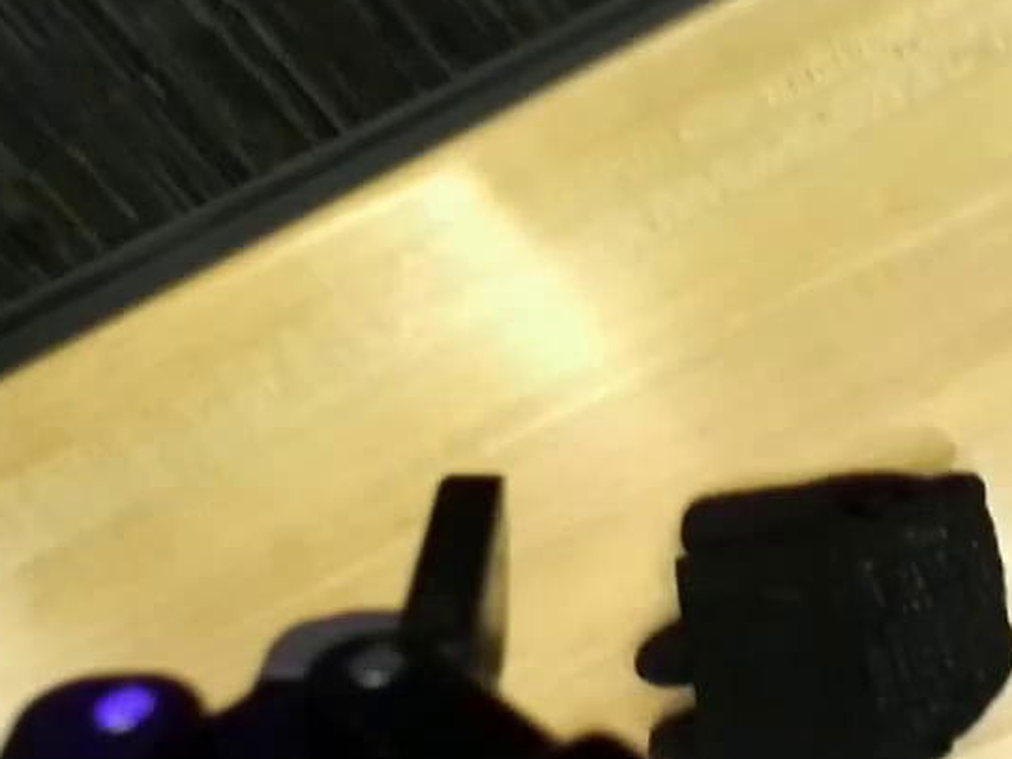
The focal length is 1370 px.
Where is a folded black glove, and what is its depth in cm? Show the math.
Location: (842, 636)
Edge pixels: (642, 679), (1008, 617)
Size in pixels = √((1008 - 642)² + (679 - 617)²) = 371 px
Physical size ≈ 11.7 cm
Depth = focal length · physical size / size in pixels = 1370 · 11.7 / 371 = 43.2 cm
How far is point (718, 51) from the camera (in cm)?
40.0
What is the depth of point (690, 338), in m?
0.420
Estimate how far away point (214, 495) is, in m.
0.423
